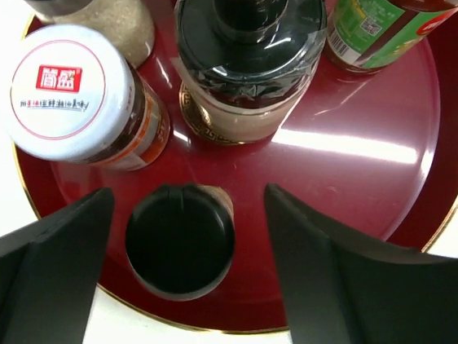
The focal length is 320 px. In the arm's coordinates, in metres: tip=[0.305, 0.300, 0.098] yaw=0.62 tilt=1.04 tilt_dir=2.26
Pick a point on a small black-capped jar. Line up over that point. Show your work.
Small black-capped jar: at (179, 240)
Spot straight below the gripper: (187, 192)
Offset right in the image ≈ 0.002 m
Offset up in the image ≈ -0.018 m
Image right, in the arm's axes = (cos(yaw), sin(yaw)) = (cos(0.62), sin(0.62)) = (0.814, 0.581)
Image up, in the arm's axes = (-sin(yaw), cos(yaw)) = (-0.581, 0.814)
Move = offset right * image right + offset up * image up = 0.002 * (0.814, 0.581) + (-0.018) * (-0.581, 0.814) = (0.012, -0.013) m
New position = tip + move = (0.305, 0.300) + (0.012, -0.013) = (0.317, 0.287) m
Length of the move = sqrt(0.012^2 + (-0.013)^2) = 0.018 m
Lined up before the move (within 0.02 m)? 0.018 < 0.02, so yes
